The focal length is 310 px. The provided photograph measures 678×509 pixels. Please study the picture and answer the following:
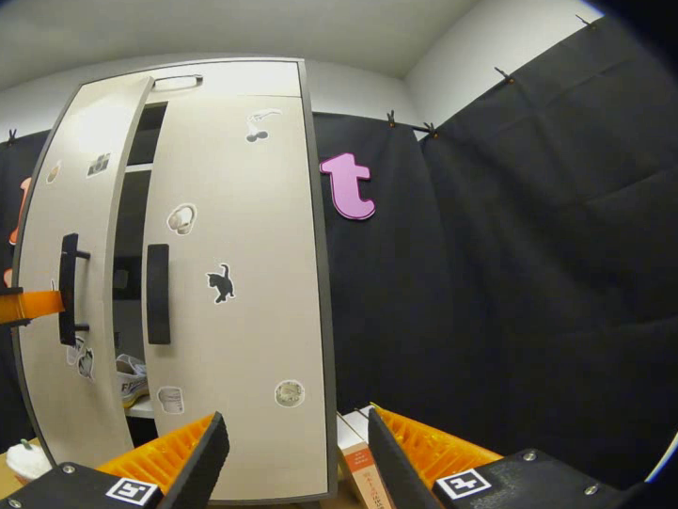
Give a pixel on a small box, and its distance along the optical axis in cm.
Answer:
(359, 477), 38.9 cm

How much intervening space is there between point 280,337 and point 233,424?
165mm

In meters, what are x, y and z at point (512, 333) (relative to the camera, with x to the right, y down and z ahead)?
(0.501, 0.238, 0.725)

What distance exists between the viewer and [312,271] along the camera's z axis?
43.3 cm

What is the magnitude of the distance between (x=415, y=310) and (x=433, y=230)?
0.312 metres

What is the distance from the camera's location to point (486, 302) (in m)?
0.831

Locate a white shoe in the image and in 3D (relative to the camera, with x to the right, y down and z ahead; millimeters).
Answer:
(127, 380), at (-342, 236, 362)

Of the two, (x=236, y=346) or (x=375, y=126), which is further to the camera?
(x=375, y=126)

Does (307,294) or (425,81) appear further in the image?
(425,81)

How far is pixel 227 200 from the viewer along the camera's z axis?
0.422m

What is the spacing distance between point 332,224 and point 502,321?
0.616 m

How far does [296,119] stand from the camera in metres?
0.499

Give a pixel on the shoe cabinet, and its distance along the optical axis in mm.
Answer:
(244, 208), 426 mm

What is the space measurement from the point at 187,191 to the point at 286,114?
0.812 feet

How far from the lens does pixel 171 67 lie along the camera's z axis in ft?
1.557

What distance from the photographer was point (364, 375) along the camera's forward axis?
2.692 feet

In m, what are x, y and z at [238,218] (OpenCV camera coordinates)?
(-0.146, -0.061, 0.420)

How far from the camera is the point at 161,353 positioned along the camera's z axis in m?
0.339

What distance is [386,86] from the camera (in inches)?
67.29

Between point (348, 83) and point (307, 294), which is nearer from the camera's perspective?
point (307, 294)
